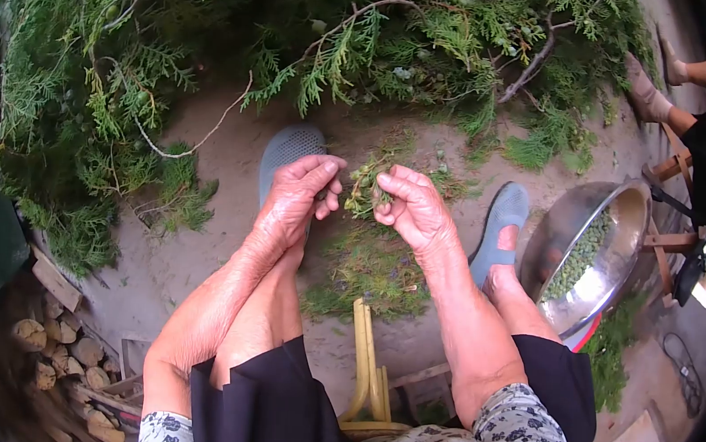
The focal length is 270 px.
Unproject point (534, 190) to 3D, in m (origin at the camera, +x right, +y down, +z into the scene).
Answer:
(0.366, -0.056, 0.461)

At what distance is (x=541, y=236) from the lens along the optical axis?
484 millimetres

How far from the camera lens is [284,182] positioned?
0.30 metres

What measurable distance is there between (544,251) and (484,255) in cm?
14.6

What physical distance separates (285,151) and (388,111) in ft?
0.52

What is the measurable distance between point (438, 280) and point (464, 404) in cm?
16.3

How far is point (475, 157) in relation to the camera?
41.9cm

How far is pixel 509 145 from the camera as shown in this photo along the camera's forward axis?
41.2cm

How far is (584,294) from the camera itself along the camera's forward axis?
0.59 m

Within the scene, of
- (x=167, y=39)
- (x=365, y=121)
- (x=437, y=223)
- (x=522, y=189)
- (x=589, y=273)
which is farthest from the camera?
(x=589, y=273)

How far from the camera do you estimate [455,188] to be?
0.44 metres

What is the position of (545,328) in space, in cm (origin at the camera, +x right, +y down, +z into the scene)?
(31.0, 17.5, 33.4)

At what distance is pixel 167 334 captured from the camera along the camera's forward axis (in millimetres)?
210

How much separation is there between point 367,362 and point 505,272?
0.945ft

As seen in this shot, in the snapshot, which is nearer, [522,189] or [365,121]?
[365,121]

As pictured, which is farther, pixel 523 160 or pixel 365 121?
pixel 523 160

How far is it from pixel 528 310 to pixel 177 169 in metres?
0.62

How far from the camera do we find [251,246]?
0.898ft

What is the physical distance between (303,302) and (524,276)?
48.3 cm

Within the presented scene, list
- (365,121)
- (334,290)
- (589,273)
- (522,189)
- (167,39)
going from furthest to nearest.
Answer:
(589,273), (334,290), (522,189), (365,121), (167,39)

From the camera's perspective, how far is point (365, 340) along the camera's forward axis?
45.4cm

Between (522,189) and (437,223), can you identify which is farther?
(522,189)

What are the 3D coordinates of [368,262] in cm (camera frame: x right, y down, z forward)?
(2.7, 7.3, 47.7)
